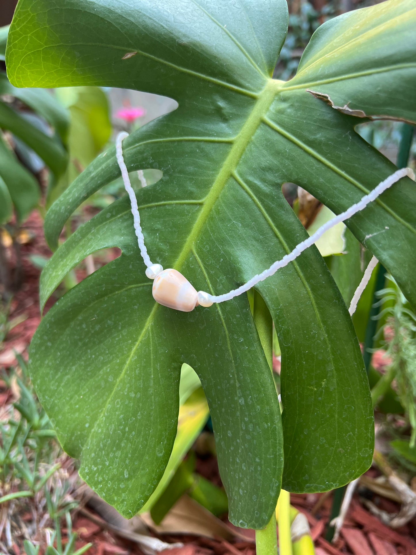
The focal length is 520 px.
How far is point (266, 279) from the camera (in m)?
0.176
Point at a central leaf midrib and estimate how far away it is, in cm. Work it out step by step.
Pixel: (207, 209)
Edges: (80, 470), (274, 81)
Size in pixels = √((274 - 80)² + (470 - 81)²) = 435 px
Physical size ≈ 15.5 cm
Distance = focal length × physical size / size in pixels = 520 × 15.5 / 435 = 18.5 cm
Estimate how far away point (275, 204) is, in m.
0.179
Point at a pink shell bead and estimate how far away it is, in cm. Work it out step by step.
Pixel: (174, 291)
Edges: (155, 277), (195, 306)
Size in pixels = √((195 - 155)² + (306 - 277)²) = 49 px
Physical size ≈ 1.7 cm
Distance = focal length × physical size / size in pixels = 520 × 1.7 / 49 = 18.0 cm
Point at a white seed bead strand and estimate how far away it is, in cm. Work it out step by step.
Pixel: (132, 198)
Edges: (117, 135), (152, 278)
Size in pixels = √((152 - 117)² + (278 - 135)²) = 147 px
Physical size ≈ 5.4 cm
Distance = focal length × physical size / size in pixels = 520 × 5.4 / 147 = 19.1 cm
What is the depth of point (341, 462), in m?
0.174
